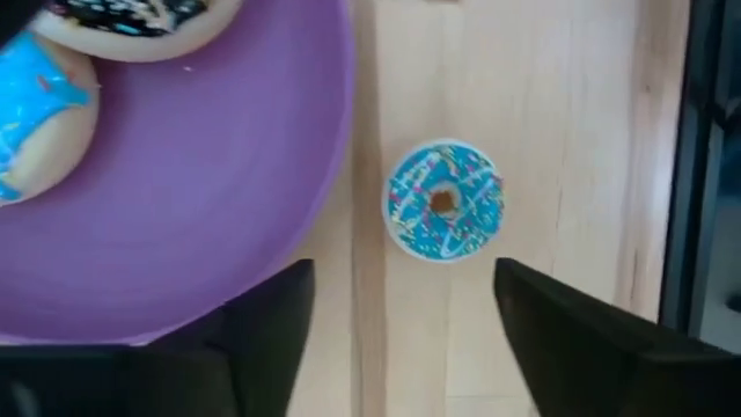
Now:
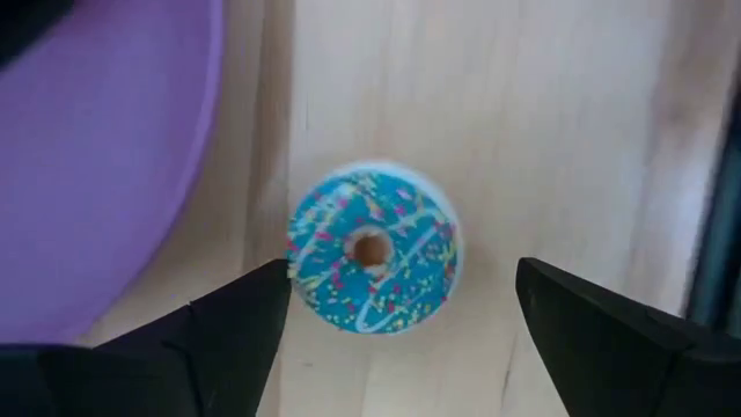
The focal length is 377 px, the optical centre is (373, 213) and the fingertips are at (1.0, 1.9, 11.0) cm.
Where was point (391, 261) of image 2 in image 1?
[460, 206]
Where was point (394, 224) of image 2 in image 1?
[465, 178]
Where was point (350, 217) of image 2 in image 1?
[436, 175]
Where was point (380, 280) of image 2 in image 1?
[454, 219]
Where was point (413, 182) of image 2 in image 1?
[475, 150]
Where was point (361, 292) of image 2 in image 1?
[443, 228]
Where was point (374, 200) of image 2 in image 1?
[453, 162]
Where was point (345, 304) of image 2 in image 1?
[434, 236]
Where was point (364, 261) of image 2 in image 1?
[438, 210]
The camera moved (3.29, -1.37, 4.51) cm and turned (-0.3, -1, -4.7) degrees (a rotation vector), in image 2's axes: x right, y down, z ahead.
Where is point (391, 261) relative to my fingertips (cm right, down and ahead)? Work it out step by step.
Match in image 1: (460, 206)
Lens distortion: small
Corrected for the turn = (460, 206) rotated by (0.3, 1, 4.7) degrees = (467, 211)
Disparity in x = 467 − 391 = 76 px
Pixels from centre = 467 − 373 = 94 px
Depth = (focal length × move right − pixels from centre × move ahead) / disparity = (377 × 3.29 − 94 × 4.51) / 76 = (1240.33 − 423.94) / 76 = 816.39 / 76 = 10.7 cm
Right of the camera = (x − centre x) × depth / focal length = (391 − 373) × 10.7 / 377 = 0.5 cm
Down from the camera = (y − centre y) × depth / focal length = (261 − 213) × 10.7 / 377 = 1.4 cm
From the fingertips = (right, down, depth) − fingertips = (0.5, 1.4, 10.7) − (1.0, 1.9, 11.0) = (-0.5, -0.5, -0.3) cm
Between the fingers? yes
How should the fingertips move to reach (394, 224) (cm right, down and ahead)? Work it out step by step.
Match in image 1: (465, 178)
Lens distortion: small
Corrected for the turn = (465, 178) rotated by (0.3, 1, 4.7) degrees = (475, 184)
Disparity in x = 475 − 394 = 81 px
Pixels from centre = 475 − 373 = 102 px
Depth = (focal length × move right − pixels from centre × move ahead) / disparity = (377 × 3.29 − 102 × 4.51) / 81 = (1240.33 − 460.02) / 81 = 780.31 / 81 = 9.6 cm
Right of the camera = (x − centre x) × depth / focal length = (394 − 373) × 9.6 / 377 = 0.5 cm
Down from the camera = (y − centre y) × depth / focal length = (224 − 213) × 9.6 / 377 = 0.3 cm
From the fingertips = (right, down, depth) − fingertips = (0.5, 0.3, 9.6) − (1.0, 1.9, 11.0) = (-0.5, -1.6, -1.4) cm
Between the fingers? no
